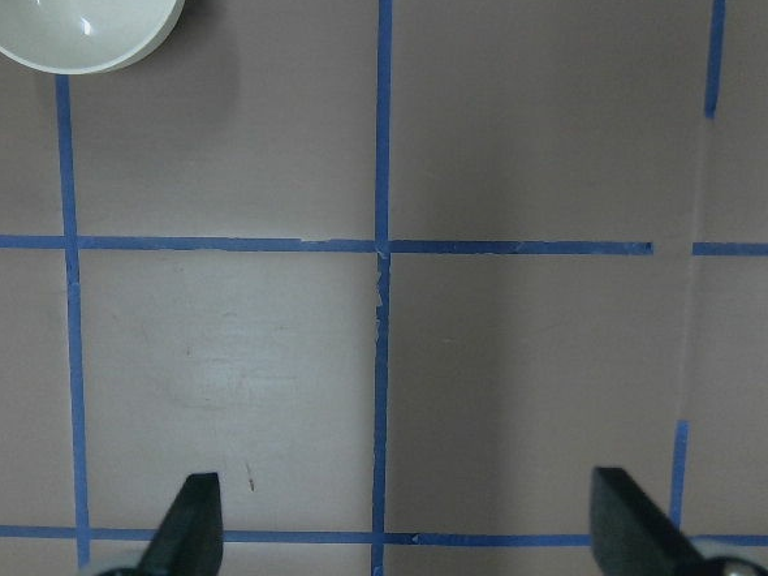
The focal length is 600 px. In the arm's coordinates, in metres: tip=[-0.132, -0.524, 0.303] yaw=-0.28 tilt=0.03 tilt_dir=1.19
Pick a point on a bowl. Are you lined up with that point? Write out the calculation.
Bowl: at (67, 12)
Spot straight below the gripper: (373, 305)
Gap right in the picture ≈ -0.220 m
Gap up in the picture ≈ 0.221 m
Picture right, in the arm's axes = (cos(yaw), sin(yaw)) = (cos(-0.28), sin(-0.28)) = (0.961, -0.276)
Picture up, in the arm's axes = (-sin(yaw), cos(yaw)) = (0.276, 0.961)
Move = gap right × picture right + gap up × picture up = -0.220 × (0.961, -0.276) + 0.221 × (0.276, 0.961) = (-0.150, 0.273) m
Target = tip + move = (-0.132, -0.524) + (-0.150, 0.273) = (-0.282, -0.251) m
Distance to move = √((-0.150)² + 0.273²) = 0.311 m
Lined up (within 0.02 m)? 0.311 ≥ 0.02, so no
